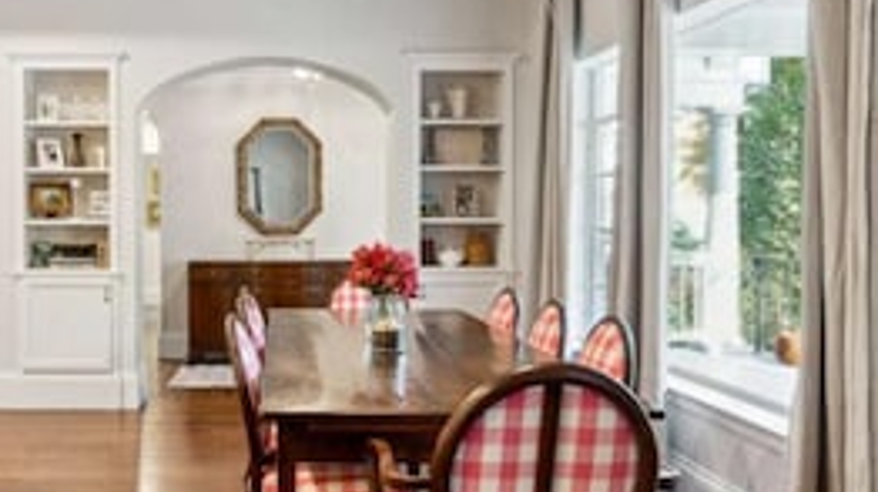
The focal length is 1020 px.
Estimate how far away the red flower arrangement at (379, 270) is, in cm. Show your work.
Opposite edges: (347, 269), (418, 269)
Real span ≈ 25.6 cm
Span in the image = 418 - 347 = 71 px
Distance from the camera = focal length · real span / span in the image = 1020 · 25.6 / 71 = 367.8 cm
